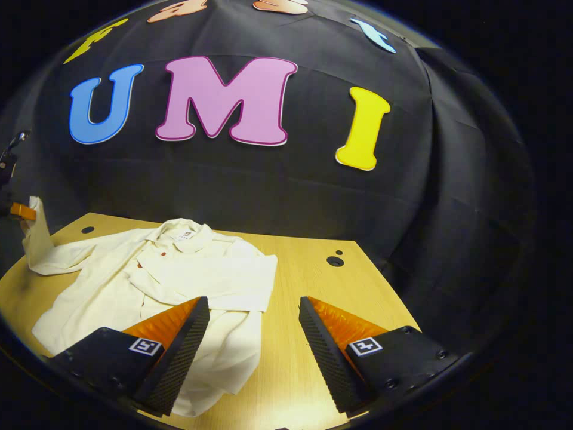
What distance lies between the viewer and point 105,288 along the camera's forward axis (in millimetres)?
225

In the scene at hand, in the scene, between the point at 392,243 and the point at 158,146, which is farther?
the point at 392,243

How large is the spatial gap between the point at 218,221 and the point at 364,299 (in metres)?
0.503

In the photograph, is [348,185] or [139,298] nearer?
[139,298]

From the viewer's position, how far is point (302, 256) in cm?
53.9

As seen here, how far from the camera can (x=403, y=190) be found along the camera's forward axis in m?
0.625

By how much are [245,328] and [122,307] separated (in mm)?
233

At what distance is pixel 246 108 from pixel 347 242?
1.950ft

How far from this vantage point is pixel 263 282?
1.212ft

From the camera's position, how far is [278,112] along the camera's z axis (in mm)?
423

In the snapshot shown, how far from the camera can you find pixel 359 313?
13.49 inches

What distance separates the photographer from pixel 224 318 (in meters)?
0.277

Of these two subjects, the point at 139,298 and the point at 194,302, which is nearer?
the point at 194,302

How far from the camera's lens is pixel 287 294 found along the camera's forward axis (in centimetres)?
37.7

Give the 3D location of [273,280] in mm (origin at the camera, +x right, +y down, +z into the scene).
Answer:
(-23, 157, 385)

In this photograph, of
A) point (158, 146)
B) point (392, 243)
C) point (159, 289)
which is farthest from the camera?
point (392, 243)

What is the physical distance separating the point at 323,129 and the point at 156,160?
18.97 inches

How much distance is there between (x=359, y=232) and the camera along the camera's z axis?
694 mm

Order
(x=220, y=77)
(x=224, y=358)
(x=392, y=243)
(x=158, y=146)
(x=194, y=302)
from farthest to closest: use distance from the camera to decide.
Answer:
1. (x=392, y=243)
2. (x=158, y=146)
3. (x=220, y=77)
4. (x=224, y=358)
5. (x=194, y=302)

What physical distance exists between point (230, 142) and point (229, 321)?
1.518 ft

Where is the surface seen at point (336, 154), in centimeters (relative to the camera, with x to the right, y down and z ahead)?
(14.9, -19.3, 51.4)

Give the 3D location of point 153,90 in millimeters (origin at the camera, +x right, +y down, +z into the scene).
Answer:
(-329, -391, 307)

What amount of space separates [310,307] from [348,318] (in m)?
0.032
